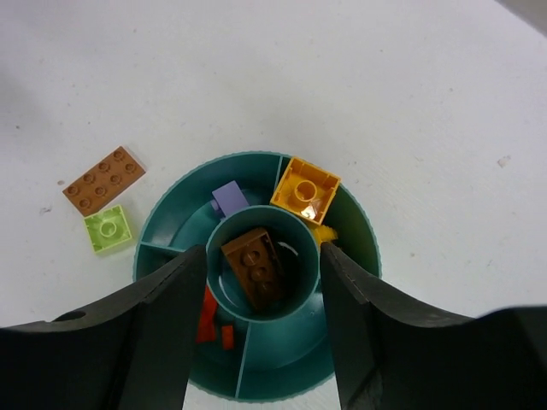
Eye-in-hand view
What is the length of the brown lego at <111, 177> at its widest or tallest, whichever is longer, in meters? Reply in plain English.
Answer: Around 0.062 m, longest side.
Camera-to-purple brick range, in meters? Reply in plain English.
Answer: That's 0.244 m.
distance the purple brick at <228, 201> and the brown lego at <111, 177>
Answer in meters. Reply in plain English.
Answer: Somewhere around 0.123 m.
